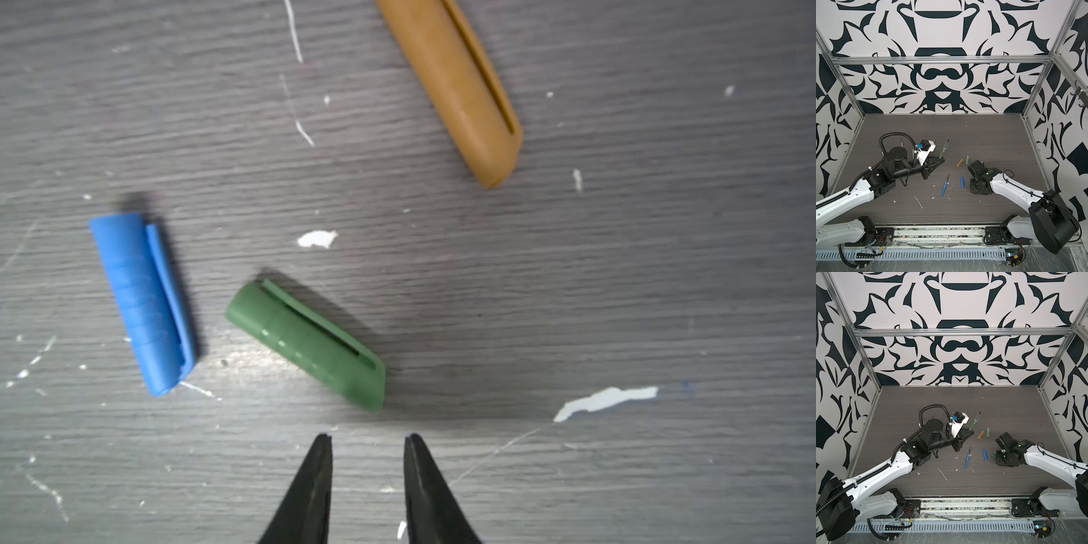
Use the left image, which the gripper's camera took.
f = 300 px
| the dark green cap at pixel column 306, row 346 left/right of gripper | Left. |
